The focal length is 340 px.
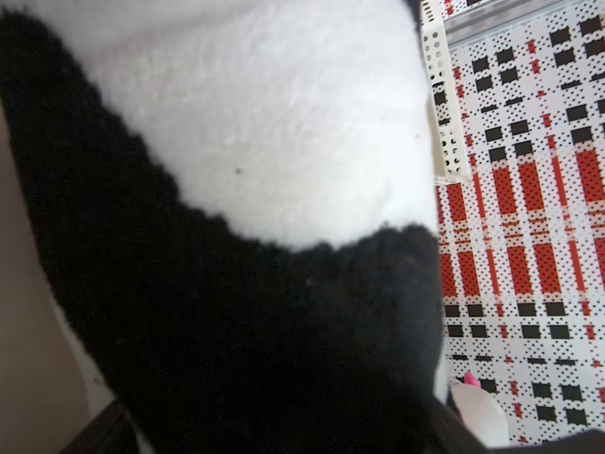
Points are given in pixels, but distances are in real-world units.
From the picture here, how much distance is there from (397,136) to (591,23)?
64.8 centimetres

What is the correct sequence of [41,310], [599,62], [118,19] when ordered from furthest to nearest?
1. [599,62]
2. [41,310]
3. [118,19]

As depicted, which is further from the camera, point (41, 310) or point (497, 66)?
point (497, 66)

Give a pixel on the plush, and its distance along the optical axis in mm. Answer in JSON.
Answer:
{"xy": [253, 126], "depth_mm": 56}

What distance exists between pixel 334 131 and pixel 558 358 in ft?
2.080

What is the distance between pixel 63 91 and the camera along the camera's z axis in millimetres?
56

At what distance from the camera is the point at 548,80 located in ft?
1.775

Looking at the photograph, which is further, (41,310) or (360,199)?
(41,310)

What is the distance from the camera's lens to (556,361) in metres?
0.544

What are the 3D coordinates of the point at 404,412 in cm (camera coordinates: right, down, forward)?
(1.9, 3.4, 7.0)

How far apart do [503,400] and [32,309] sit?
0.664m

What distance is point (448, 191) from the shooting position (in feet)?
1.985

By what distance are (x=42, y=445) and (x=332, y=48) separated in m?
0.115

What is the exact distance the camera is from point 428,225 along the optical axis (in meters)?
0.073

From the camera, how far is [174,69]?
54 mm

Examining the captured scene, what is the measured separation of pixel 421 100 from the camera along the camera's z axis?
0.074m

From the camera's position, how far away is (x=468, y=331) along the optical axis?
59.8cm

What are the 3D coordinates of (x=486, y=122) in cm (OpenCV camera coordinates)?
(29.3, -16.0, 58.0)
